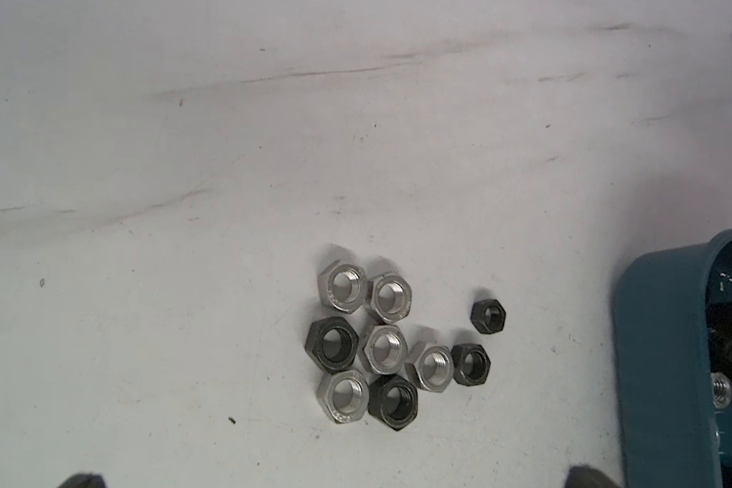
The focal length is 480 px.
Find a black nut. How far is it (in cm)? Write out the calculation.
Position in the image: (391, 389)
Edge pixels: (371, 385), (416, 416)
Apparent size = sqrt((416 - 371)^2 + (416 - 385)^2) = 55 px
Physical size: about 2.9 cm
Distance = focal length * physical size / apparent size = 480 * 2.9 / 55 = 25.3 cm
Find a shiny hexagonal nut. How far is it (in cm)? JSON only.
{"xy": [467, 353], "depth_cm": 27.0}
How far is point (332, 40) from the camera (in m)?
0.274
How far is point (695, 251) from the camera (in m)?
0.286
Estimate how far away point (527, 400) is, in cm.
29.3
